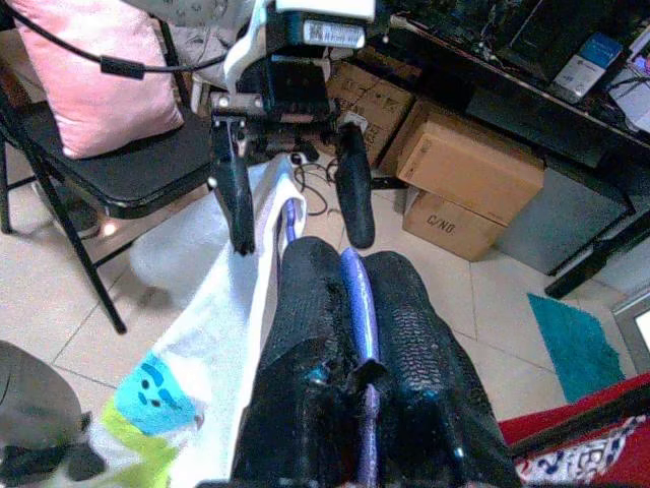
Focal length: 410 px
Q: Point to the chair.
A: column 121, row 173
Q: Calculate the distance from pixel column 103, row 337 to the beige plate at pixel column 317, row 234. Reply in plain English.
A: I don't see a beige plate.
